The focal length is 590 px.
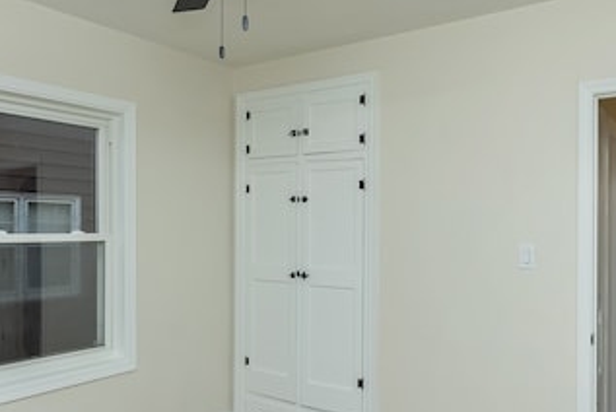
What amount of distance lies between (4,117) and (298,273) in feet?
6.16

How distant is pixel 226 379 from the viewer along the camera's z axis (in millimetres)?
4010

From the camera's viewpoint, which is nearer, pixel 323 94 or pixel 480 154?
pixel 480 154

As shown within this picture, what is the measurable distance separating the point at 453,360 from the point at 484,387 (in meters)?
0.21

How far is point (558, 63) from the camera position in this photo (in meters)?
2.92

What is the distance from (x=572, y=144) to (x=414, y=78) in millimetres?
928

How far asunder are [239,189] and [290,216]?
46cm

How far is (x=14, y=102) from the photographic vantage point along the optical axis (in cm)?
294

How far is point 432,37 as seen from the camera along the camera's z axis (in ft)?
10.8

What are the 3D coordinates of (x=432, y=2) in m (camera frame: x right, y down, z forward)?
(0.60, -0.98, 2.96)

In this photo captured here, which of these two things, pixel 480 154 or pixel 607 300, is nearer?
pixel 480 154

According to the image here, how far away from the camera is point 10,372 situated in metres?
2.86

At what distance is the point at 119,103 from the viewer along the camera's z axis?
3356 mm

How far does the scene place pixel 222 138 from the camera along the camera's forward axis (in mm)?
4048

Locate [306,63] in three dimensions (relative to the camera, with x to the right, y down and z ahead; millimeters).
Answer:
(-16, -894, 3789)

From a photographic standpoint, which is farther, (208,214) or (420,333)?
(208,214)

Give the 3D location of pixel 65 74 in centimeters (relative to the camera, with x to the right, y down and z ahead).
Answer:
(-127, -68, 308)

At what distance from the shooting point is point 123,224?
3.39 metres

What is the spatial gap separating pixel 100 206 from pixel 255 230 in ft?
3.45

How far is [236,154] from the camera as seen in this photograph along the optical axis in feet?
13.4

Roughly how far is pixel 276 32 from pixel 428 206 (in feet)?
4.23
